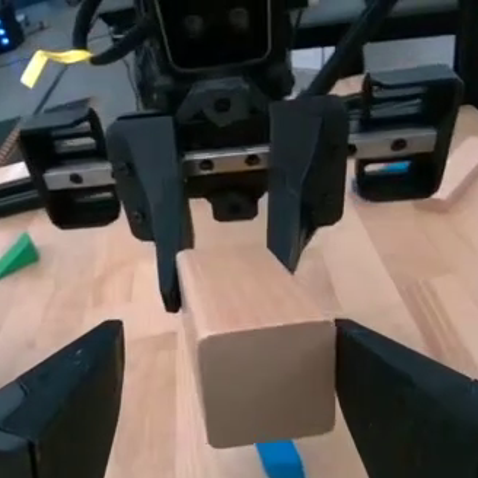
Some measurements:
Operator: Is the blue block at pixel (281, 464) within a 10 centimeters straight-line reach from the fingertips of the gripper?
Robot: No
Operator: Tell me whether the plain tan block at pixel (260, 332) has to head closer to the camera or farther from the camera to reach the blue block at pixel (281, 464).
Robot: Farther
